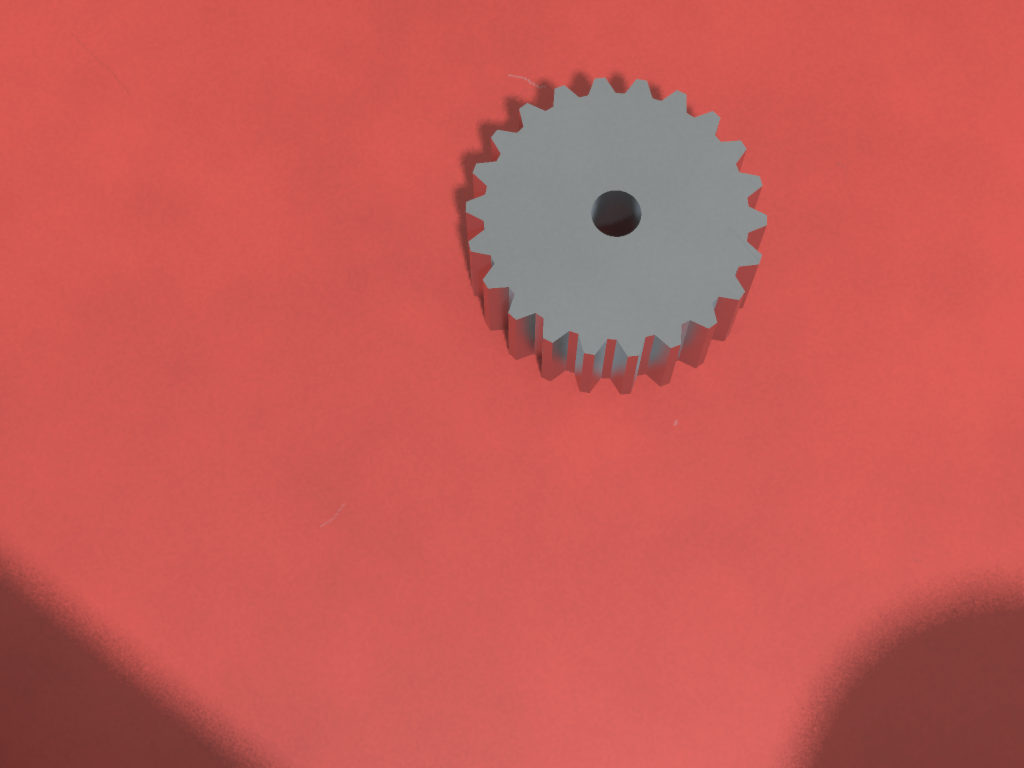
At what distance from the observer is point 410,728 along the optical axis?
0.972 ft

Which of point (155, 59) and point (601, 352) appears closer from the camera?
point (601, 352)

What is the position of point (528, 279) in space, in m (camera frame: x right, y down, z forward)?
(0.003, -0.018, 0.296)

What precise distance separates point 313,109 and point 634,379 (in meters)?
0.08

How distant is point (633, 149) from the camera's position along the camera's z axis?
0.995ft

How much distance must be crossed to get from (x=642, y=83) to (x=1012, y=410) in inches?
3.51

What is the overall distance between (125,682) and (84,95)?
0.370ft

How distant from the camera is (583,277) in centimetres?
29.6

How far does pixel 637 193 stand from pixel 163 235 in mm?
90

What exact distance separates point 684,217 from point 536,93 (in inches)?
1.92

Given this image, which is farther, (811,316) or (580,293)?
(811,316)

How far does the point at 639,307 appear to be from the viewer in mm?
295

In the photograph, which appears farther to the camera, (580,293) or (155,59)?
(155,59)

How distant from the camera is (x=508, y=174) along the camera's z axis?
30.2 cm

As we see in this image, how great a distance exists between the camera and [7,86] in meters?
0.33

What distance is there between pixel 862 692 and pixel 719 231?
8.3cm

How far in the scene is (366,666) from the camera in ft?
0.98

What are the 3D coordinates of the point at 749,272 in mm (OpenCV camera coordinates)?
(41, -19, 300)

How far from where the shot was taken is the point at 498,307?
1.002 feet

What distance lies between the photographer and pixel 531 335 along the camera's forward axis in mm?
305

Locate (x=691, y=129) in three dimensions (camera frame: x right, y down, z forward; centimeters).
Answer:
(3.2, -4.5, 30.4)
